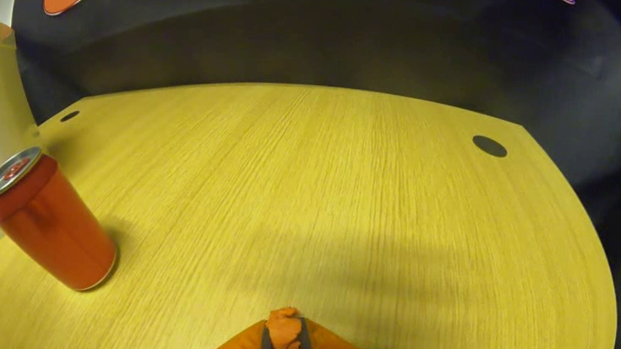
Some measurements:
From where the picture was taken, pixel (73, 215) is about 4.7 inches away.
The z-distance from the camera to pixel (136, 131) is 13.6 inches.
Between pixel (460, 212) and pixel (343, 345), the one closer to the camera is pixel (343, 345).
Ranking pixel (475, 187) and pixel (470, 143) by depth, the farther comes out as pixel (470, 143).
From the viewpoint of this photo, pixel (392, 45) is 14.9 inches away.
